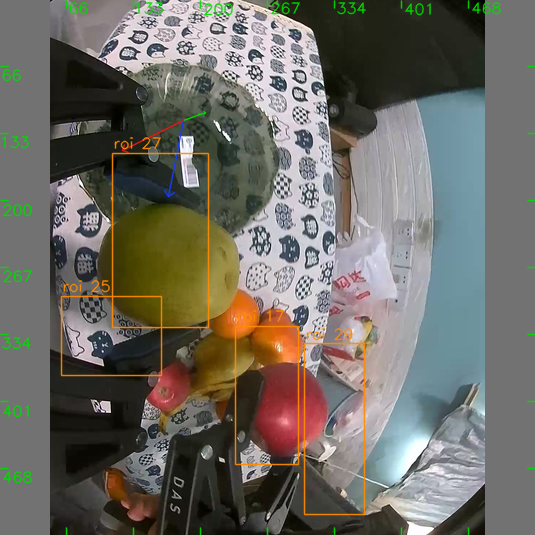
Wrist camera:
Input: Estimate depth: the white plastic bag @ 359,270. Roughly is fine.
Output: About 0.69 m
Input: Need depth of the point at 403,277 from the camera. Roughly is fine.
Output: About 0.71 m
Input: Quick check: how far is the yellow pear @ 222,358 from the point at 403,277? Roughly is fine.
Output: About 0.72 m
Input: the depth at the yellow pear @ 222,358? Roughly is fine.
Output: About 0.25 m
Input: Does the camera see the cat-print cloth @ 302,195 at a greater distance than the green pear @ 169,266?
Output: Yes
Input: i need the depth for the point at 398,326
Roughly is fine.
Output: About 0.72 m
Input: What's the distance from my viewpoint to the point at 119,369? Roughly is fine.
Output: About 0.06 m
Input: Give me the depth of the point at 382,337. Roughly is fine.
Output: About 0.77 m
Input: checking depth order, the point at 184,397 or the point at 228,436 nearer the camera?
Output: The point at 228,436
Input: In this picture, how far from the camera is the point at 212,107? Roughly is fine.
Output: About 0.25 m
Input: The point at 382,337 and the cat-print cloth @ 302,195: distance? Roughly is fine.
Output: About 0.72 m
